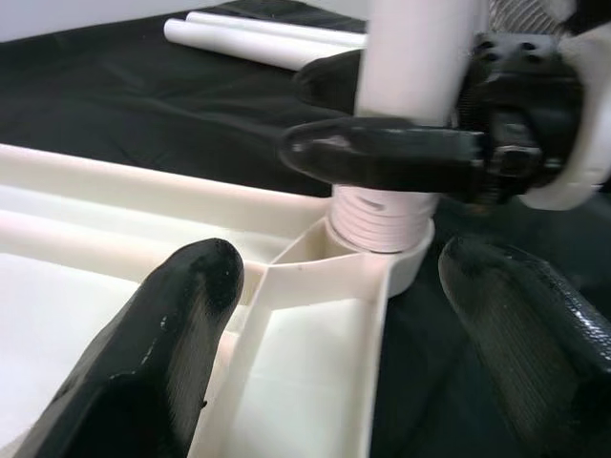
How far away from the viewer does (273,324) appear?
19.8 centimetres

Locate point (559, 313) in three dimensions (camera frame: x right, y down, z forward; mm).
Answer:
(41, 14, 64)

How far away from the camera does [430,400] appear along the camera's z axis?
185mm

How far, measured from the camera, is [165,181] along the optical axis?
0.765 feet

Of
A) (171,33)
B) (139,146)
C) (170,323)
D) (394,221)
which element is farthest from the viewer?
(171,33)

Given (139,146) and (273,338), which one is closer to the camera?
(273,338)

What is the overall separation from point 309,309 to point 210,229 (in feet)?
0.271

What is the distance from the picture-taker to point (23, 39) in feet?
1.374

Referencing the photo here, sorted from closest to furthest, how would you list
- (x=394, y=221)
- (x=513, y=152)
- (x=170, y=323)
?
(x=170, y=323) → (x=513, y=152) → (x=394, y=221)

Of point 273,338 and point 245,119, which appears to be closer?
point 273,338

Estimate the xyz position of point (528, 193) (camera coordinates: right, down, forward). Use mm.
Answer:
(82, -13, 147)

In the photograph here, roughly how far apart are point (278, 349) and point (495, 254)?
13.2cm

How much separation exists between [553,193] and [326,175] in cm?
8.2

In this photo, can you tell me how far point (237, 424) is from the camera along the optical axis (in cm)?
16.3

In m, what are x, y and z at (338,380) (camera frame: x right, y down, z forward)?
(0.013, 0.069, 0.178)

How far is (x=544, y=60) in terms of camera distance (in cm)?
12.6

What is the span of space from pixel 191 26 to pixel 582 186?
528 millimetres

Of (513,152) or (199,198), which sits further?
(199,198)

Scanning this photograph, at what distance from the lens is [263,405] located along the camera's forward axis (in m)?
0.170

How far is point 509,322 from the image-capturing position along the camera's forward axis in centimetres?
7.2

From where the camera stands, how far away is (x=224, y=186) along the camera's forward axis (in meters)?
0.230

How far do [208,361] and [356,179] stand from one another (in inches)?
3.09
